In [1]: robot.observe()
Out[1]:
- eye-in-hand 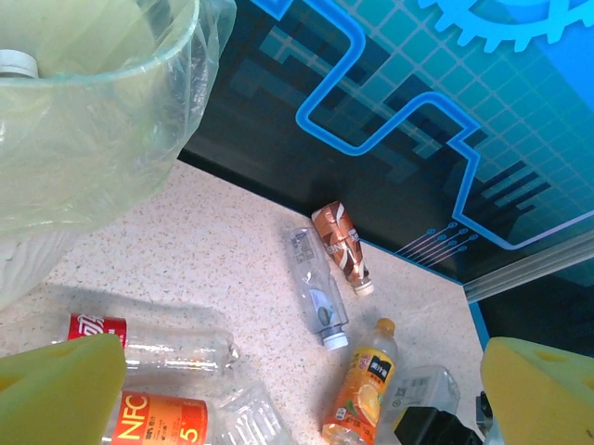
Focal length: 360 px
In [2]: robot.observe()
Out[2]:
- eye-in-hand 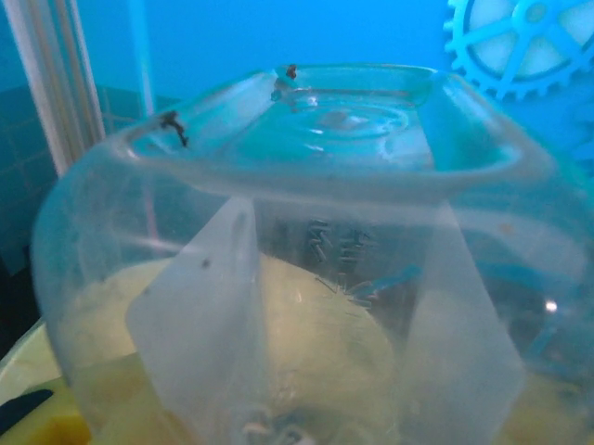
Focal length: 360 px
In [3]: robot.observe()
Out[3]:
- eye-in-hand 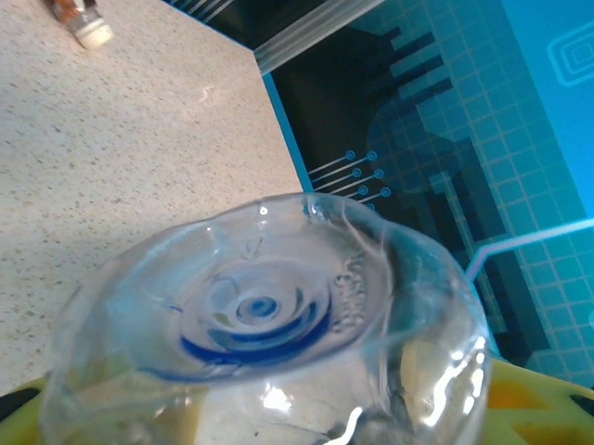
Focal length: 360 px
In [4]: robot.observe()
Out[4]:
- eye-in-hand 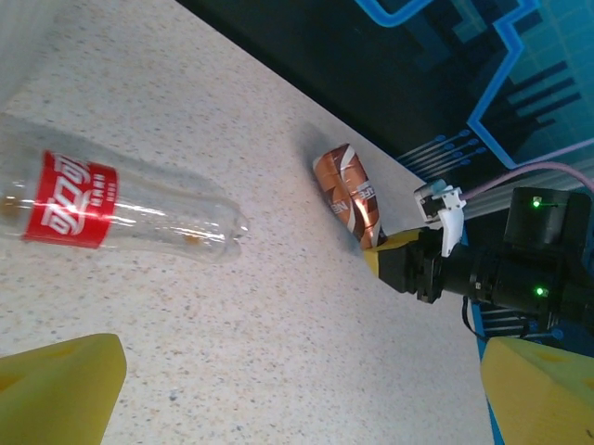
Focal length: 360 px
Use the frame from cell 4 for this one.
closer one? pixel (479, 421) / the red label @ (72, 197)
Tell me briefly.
The red label @ (72, 197), it seems.
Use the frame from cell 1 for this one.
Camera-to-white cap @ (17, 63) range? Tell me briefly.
Approximately 29.6cm.
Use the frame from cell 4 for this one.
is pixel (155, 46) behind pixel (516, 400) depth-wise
yes
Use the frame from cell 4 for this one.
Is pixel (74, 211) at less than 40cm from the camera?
yes
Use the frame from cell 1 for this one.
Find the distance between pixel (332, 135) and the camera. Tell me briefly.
Roughly 52.8cm.
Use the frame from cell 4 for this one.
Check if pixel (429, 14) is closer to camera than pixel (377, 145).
yes
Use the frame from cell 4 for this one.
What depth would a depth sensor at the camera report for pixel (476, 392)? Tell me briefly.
66.5cm from the camera.
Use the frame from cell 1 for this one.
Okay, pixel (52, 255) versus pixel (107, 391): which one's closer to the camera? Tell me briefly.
Going with pixel (107, 391).
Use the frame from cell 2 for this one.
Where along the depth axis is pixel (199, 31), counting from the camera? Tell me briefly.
Roughly 32.4cm.
